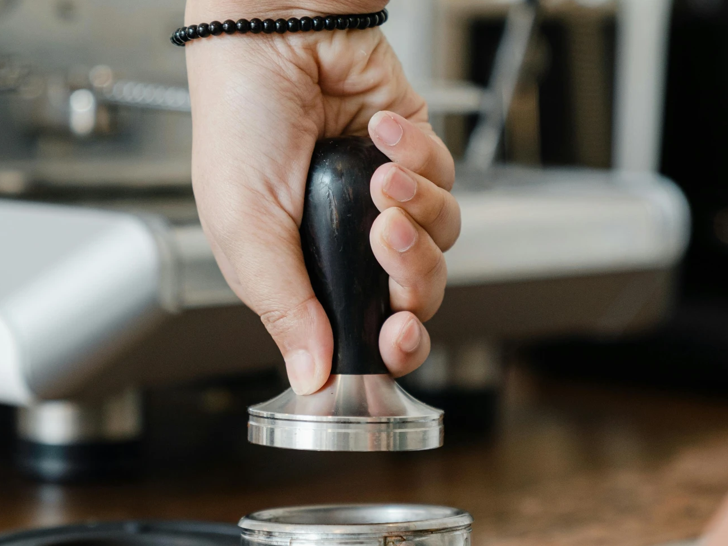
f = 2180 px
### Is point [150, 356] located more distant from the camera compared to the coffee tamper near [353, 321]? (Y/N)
Y

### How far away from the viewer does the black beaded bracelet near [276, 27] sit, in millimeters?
662 mm

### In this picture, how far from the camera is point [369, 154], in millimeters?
650 mm

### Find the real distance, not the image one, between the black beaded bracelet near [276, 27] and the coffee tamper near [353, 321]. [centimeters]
9.3 cm

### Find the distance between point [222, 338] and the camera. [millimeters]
822 mm

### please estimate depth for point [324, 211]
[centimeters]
64.6 cm

